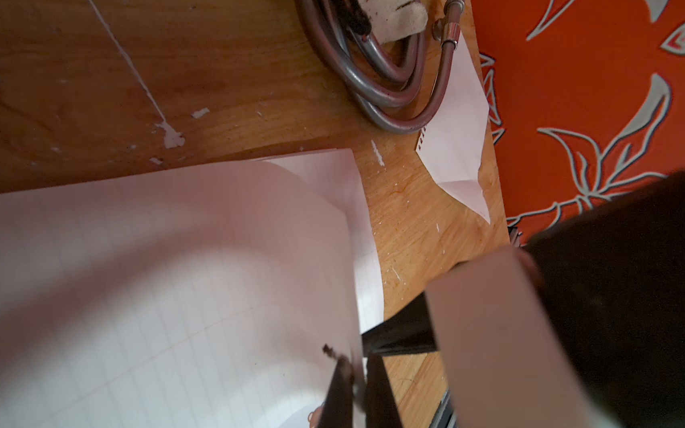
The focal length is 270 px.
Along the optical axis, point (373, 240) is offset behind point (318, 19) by 0.056 metres.
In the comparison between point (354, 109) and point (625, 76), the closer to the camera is point (354, 109).
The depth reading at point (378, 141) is 0.268 metres.
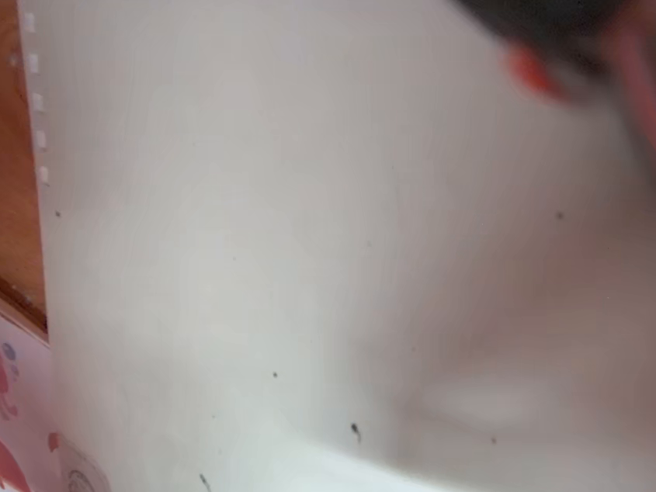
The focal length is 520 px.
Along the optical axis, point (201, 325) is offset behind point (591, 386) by 0.060 metres.
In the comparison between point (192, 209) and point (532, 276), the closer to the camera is point (532, 276).
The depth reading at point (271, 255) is 0.127 metres.
